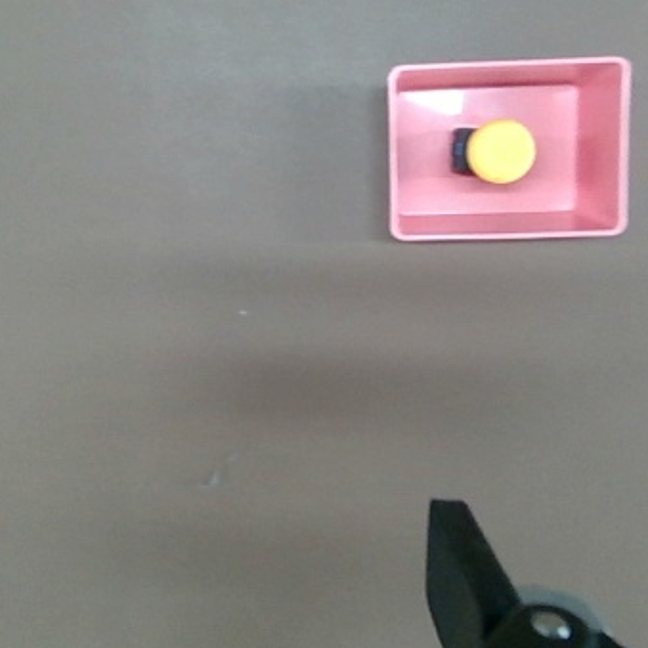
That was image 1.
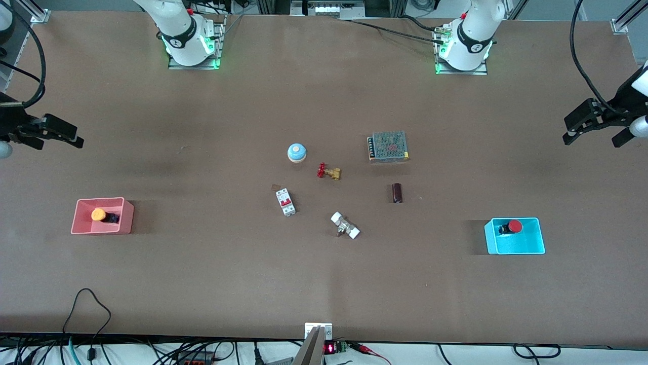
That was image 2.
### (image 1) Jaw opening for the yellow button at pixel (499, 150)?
0.042 m

